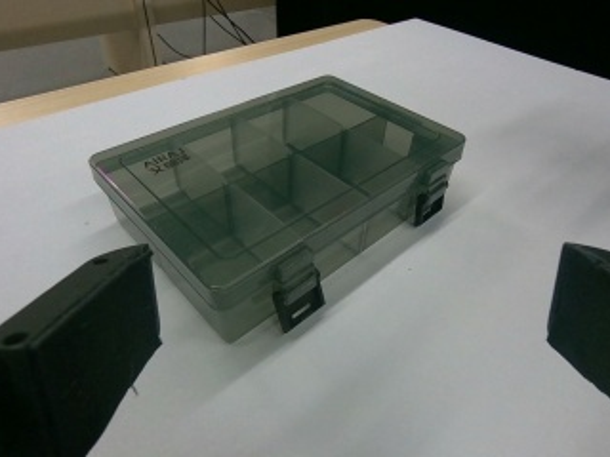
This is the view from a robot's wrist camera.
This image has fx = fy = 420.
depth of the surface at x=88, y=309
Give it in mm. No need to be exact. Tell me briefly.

69 mm or so.

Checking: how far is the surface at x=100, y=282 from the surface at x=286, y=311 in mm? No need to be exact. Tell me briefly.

Approximately 153 mm.

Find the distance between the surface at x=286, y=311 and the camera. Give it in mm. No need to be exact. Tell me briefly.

219 mm, roughly.

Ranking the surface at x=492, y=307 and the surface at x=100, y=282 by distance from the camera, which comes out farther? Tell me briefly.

Probably the surface at x=492, y=307.

